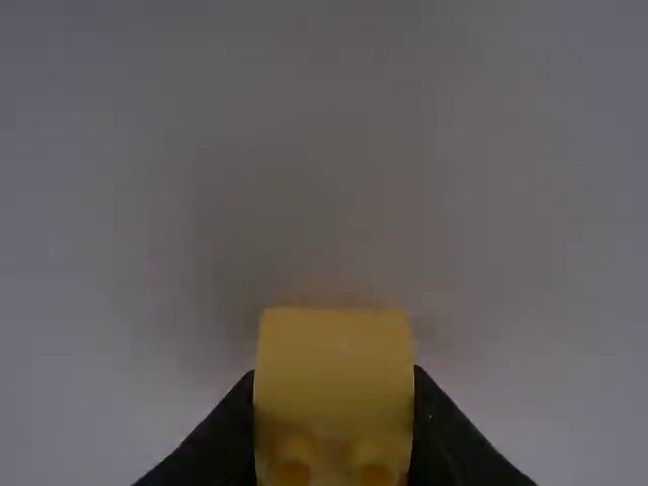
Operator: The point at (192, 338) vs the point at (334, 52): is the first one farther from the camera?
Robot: Yes
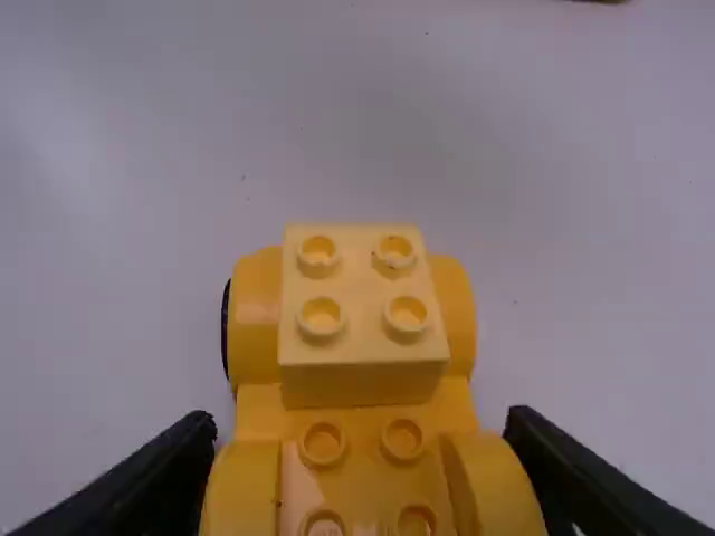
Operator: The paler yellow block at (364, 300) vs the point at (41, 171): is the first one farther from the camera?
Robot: No
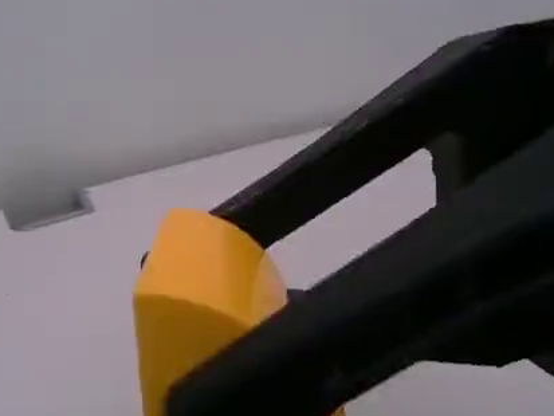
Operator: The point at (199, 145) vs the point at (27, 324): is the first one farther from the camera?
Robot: Yes
